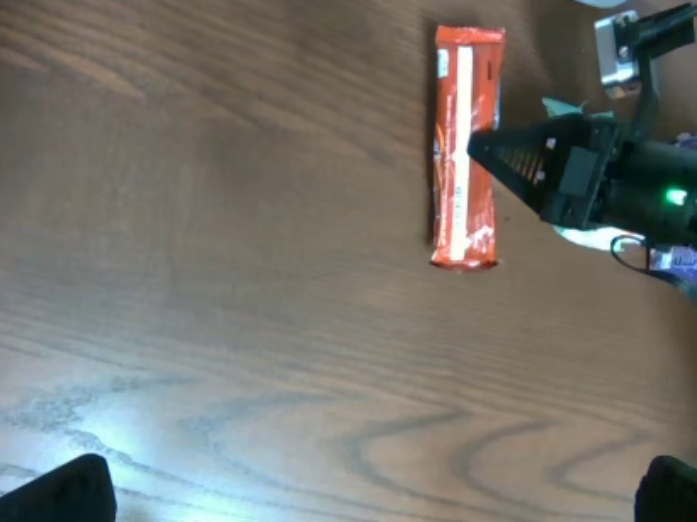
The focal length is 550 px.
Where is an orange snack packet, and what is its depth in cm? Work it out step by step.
Position in the image: (471, 45)
Endpoints: (464, 269), (471, 28)
Apparent size = √((471 - 464)² + (269 - 28)²) = 241 px
Physical size ≈ 17.9 cm
Distance = focal length × physical size / apparent size = 550 × 17.9 / 241 = 40.9 cm
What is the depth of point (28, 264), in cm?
35.1
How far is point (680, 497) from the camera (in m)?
0.083
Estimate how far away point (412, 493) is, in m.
0.437
